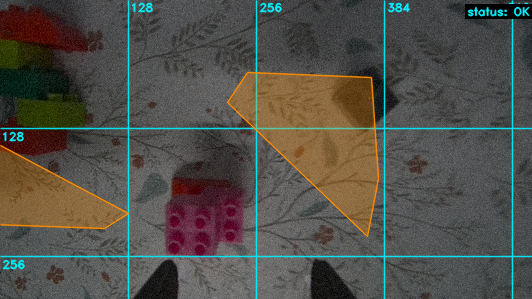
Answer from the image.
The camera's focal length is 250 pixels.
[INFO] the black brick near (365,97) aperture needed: 3.5 cm
